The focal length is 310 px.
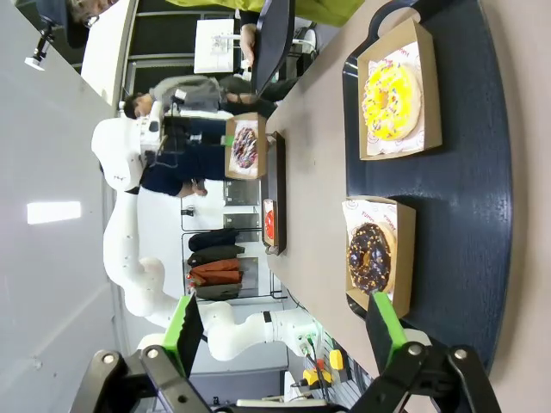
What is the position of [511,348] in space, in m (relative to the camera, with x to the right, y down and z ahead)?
(0.198, 0.115, 0.191)

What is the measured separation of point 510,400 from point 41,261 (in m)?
2.893

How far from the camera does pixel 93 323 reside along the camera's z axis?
300.5 centimetres

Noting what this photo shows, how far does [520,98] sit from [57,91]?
3155mm

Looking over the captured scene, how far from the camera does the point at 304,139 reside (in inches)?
29.43

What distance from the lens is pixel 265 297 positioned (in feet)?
14.163

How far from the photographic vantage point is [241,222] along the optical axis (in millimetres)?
4294

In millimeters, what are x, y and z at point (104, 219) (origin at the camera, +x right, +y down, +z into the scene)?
(-2240, 90, 3660)

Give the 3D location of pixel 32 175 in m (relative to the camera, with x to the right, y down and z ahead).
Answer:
(-1.953, -0.296, 1.947)

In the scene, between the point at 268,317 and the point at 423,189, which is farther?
the point at 268,317

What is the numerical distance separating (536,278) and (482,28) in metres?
0.220

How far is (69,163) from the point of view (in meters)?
2.625

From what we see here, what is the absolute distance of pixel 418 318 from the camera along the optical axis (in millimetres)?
322

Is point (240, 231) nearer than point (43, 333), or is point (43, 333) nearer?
point (43, 333)

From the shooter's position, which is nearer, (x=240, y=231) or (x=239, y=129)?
(x=239, y=129)

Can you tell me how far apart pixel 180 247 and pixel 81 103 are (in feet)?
7.557

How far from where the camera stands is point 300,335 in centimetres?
104.3

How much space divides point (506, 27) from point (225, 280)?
4130 mm

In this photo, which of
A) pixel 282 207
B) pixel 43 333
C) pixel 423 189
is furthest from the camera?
pixel 43 333

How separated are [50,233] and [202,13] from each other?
397.1 cm

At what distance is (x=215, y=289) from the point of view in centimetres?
404.4

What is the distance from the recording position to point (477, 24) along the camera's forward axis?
20.8 cm

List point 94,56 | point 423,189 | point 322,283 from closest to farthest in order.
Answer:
point 423,189, point 322,283, point 94,56
